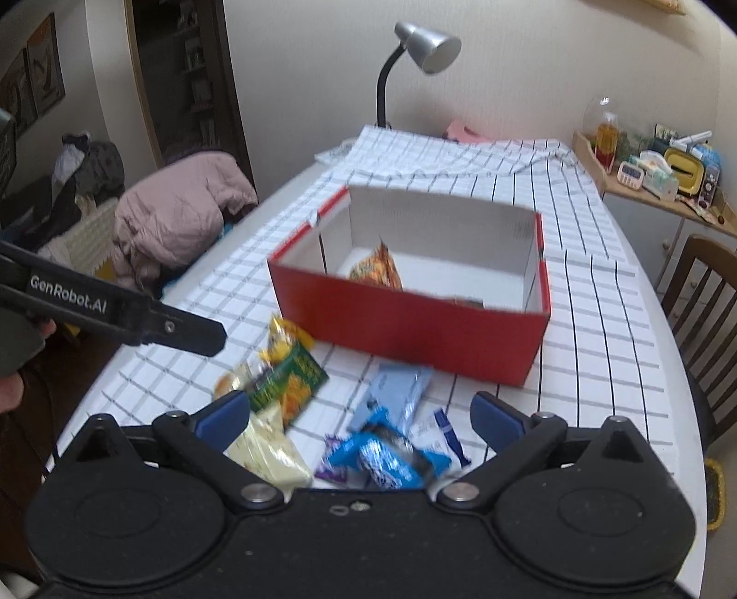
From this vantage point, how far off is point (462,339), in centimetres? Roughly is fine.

Approx. 31 centimetres

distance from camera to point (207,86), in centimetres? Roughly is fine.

Approx. 242 centimetres

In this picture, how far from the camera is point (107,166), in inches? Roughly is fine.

Approx. 56 inches

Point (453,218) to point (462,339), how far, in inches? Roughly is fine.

Approx. 9 inches

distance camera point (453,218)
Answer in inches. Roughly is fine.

Approx. 18 inches

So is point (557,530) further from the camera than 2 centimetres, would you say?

Yes

